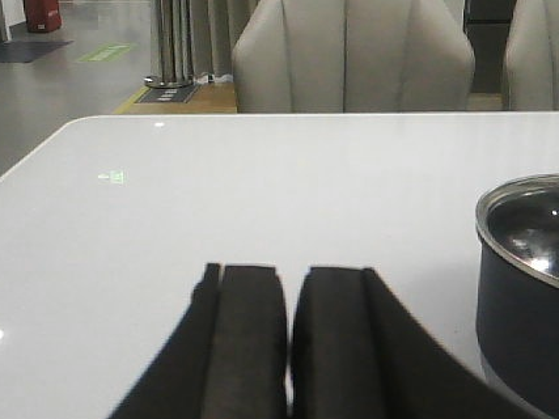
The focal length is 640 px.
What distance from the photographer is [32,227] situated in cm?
59.9

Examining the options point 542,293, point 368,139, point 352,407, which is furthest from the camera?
point 368,139

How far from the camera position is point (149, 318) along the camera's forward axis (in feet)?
1.53

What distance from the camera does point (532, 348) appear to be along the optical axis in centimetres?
35.5

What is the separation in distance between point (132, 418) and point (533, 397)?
0.34 m

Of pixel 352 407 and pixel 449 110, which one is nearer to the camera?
pixel 352 407

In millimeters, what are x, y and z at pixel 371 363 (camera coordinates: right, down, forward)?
(13, 22, 93)

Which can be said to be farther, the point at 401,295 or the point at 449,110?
the point at 449,110

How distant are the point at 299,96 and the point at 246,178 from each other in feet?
2.12

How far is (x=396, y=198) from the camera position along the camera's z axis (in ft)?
2.10

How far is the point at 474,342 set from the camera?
42.7cm

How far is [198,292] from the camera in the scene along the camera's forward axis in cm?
10.7

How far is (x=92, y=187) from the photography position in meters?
0.68

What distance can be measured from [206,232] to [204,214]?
38 mm

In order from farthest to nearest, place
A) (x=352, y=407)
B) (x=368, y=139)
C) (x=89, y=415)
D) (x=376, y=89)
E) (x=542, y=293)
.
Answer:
(x=376, y=89), (x=368, y=139), (x=89, y=415), (x=542, y=293), (x=352, y=407)

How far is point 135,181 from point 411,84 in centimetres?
74.4

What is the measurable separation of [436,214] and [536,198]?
18.9cm

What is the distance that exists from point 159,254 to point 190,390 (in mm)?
478

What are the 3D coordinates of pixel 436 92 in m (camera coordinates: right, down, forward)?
(0.308, -0.229, 1.237)

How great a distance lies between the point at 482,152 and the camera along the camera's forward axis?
0.75 metres

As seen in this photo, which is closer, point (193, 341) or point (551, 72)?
point (193, 341)

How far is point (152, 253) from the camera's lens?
0.55 metres

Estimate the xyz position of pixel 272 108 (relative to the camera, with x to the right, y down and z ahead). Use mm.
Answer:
(-13, -202, 1264)
